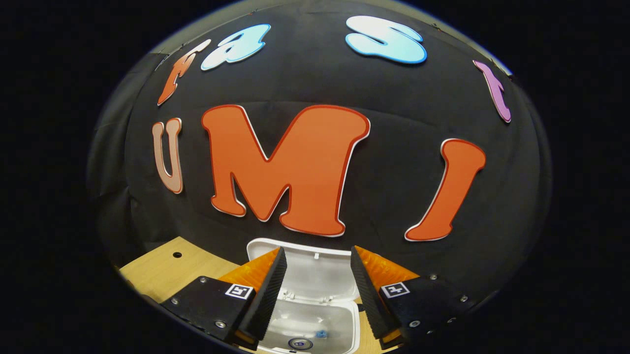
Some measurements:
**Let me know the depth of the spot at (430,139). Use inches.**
9.0

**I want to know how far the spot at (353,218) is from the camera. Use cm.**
31.4

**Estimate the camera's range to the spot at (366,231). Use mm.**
324

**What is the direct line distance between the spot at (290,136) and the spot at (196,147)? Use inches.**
10.1

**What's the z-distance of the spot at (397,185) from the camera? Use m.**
0.273

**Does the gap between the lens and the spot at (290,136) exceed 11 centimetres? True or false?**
True.

